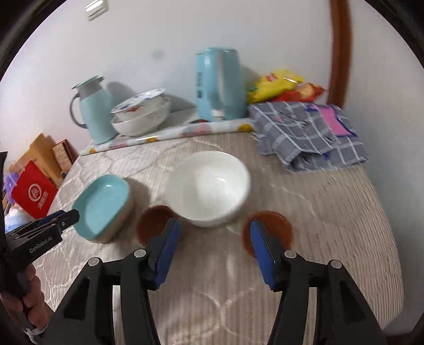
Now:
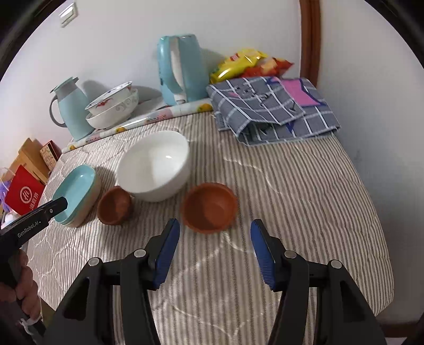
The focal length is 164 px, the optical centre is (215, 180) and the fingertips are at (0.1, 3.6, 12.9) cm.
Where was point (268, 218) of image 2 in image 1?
[313, 244]
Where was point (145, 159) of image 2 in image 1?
[195, 180]
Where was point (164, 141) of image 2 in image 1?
[216, 163]
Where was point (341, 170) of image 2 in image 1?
[368, 199]
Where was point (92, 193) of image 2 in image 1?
[125, 209]
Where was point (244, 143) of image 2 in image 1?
[289, 170]
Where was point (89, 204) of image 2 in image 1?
[120, 221]
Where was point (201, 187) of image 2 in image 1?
[258, 215]
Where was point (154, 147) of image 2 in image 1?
[205, 168]
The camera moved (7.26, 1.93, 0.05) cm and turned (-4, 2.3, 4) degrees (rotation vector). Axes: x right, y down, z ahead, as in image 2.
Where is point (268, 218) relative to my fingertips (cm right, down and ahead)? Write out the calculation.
Match in image 1: (313, 244)
Lens distortion: too large to triangulate
Depth: about 21.3 cm
Right of the camera: about 7.3 cm
Down from the camera: about 5.1 cm
Offset = (right, down, depth) - fingertips = (7.3, 5.1, 21.3) - (0.1, 3.6, 12.9) = (7.2, 1.5, 8.4) cm
Would closing now pinch that exact spot? no
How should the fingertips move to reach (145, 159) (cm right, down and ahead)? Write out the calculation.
Match in image 1: (195, 180)
Lens distortion: too large to triangulate
Depth: about 26.7 cm
Right of the camera: about -12.4 cm
Down from the camera: about -3.7 cm
Offset = (right, down, depth) - fingertips = (-12.4, -3.7, 26.7) - (0.1, 3.6, 12.9) = (-12.5, -7.3, 13.8) cm
Would closing now pinch that exact spot? no
